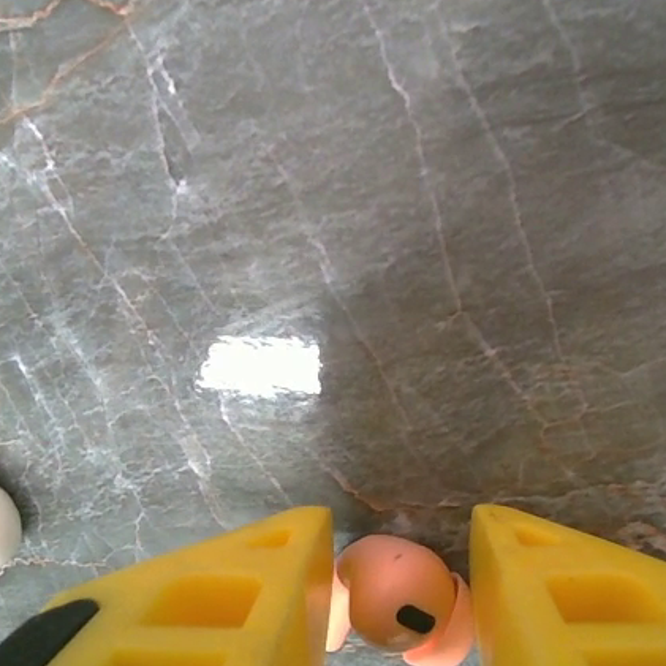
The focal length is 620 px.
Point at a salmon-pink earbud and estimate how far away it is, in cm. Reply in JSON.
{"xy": [397, 595], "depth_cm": 8.7}
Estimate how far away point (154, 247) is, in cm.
9.0
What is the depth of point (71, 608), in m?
0.062
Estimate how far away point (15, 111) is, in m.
0.089
